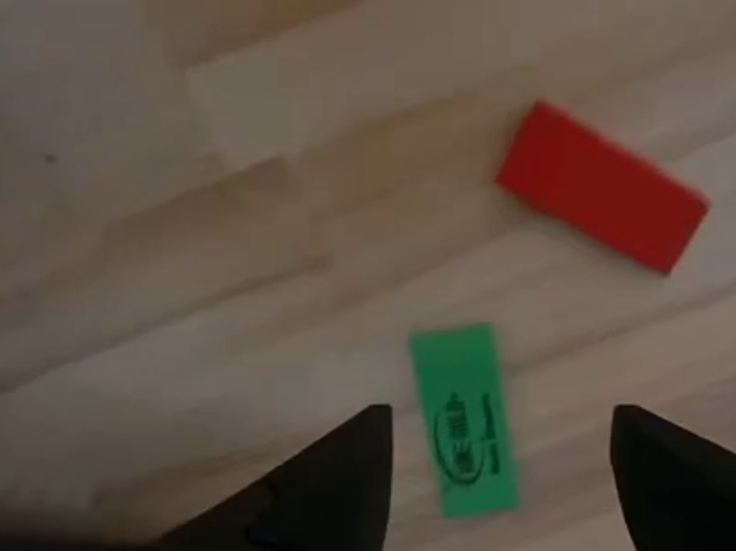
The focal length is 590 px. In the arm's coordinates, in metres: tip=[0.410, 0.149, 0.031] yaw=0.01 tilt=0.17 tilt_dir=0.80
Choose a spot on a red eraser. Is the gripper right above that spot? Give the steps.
Red eraser: at (584, 180)
Going straight down, the gripper lands at: (480, 378)
Gap right in the picture ≈ 0.022 m
Gap up in the picture ≈ 0.047 m
Picture right, in the arm's axes = (cos(yaw), sin(yaw)) = (cos(0.01), sin(0.01)) = (1.000, 0.010)
Picture up, in the arm's axes = (-sin(yaw), cos(yaw)) = (-0.010, 1.000)
Move = gap right × picture right + gap up × picture up = 0.022 × (1.000, 0.010) + 0.047 × (-0.010, 1.000) = (0.022, 0.047) m
Target = tip + move = (0.410, 0.149) + (0.022, 0.047) = (0.432, 0.196) m
Length of the move = √(0.022² + 0.047²) = 0.052 m
Lined up (within 0.02 m)? 0.052 ≥ 0.02, so no
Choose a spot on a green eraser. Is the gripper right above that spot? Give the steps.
Green eraser: at (455, 355)
Going straight down, the gripper lands at: (480, 378)
Gap right in the picture ≈ -0.006 m
Gap up in the picture ≈ 0.006 m
Picture right, in the arm's axes = (cos(yaw), sin(yaw)) = (cos(0.01), sin(0.01)) = (1.000, 0.010)
Picture up, in the arm's axes = (-sin(yaw), cos(yaw)) = (-0.010, 1.000)
Move = gap right × picture right + gap up × picture up = -0.006 × (1.000, 0.010) + 0.006 × (-0.010, 1.000) = (-0.006, 0.006) m
Target = tip + move = (0.410, 0.149) + (-0.006, 0.006) = (0.404, 0.155) m
Length of the move = √((-0.006)² + 0.006²) = 0.008 m
Lined up (within 0.02 m)? 0.008 < 0.02, so yes
